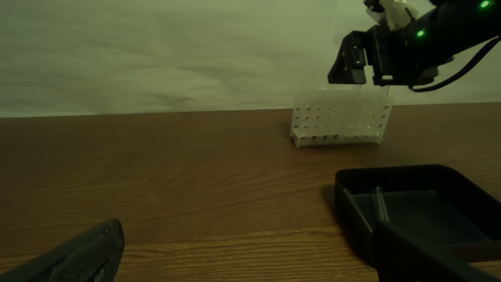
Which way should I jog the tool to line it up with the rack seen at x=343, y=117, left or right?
right
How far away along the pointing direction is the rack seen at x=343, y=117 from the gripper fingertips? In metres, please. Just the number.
0.38
